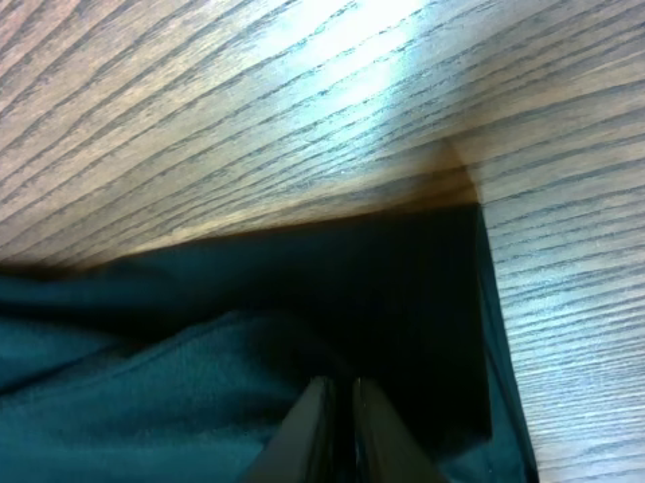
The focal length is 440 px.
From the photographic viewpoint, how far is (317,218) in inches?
7.03

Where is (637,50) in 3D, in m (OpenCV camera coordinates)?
(0.095, -0.058, 0.126)

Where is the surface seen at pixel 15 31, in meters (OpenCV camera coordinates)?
(-0.120, -0.082, 0.174)

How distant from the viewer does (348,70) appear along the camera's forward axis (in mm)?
150

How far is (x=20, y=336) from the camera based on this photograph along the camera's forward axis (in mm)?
241

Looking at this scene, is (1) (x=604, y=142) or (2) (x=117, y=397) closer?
(1) (x=604, y=142)

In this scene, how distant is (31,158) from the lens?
0.658ft

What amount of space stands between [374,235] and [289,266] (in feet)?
0.132

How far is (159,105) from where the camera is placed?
17.3 centimetres

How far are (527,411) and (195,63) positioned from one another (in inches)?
8.09

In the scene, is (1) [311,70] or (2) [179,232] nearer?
(1) [311,70]

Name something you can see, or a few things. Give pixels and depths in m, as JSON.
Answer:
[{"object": "dark fabric", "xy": [118, 362], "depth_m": 0.228}]

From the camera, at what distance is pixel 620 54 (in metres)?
0.127

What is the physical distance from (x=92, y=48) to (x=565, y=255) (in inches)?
7.75

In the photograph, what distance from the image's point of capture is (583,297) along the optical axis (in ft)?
0.543

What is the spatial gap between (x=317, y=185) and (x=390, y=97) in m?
0.044

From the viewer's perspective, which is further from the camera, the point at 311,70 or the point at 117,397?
the point at 117,397

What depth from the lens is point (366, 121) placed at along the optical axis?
0.512 feet
